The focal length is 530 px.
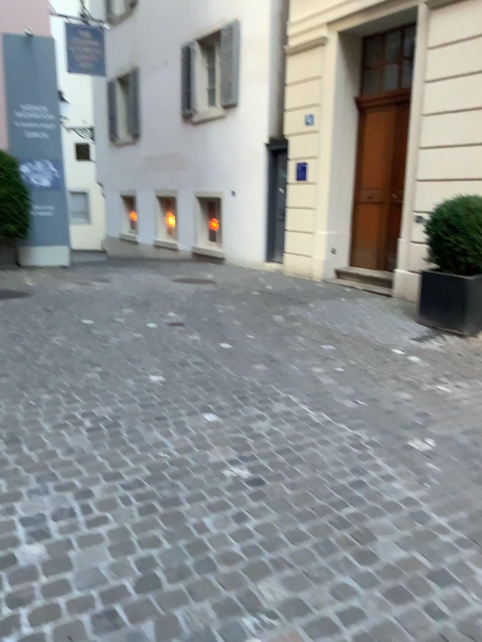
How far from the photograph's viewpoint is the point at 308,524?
218cm

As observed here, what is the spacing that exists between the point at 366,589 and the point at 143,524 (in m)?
0.86

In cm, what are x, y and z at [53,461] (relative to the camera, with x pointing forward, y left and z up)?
(252, 89, -70)

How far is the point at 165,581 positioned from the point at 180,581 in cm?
5

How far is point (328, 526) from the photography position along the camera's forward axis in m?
2.18

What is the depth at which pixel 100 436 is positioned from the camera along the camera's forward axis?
2803 mm

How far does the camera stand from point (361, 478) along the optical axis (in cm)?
258

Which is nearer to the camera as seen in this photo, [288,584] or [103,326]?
[288,584]

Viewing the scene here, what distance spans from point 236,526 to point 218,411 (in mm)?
1159

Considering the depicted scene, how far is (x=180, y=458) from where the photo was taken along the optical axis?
8.61ft

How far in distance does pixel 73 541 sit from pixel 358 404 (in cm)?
218

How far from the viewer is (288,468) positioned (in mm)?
2596

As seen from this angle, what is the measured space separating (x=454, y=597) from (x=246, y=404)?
69.2 inches

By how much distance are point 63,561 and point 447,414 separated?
2636 mm

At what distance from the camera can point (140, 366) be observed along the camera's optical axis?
3.88m

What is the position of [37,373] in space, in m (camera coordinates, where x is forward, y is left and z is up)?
(3.57, 1.36, -0.40)

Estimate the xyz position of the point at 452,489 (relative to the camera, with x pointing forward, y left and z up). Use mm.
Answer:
(2596, -1032, -854)

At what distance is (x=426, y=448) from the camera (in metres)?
2.98

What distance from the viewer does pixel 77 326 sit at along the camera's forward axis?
15.5 feet
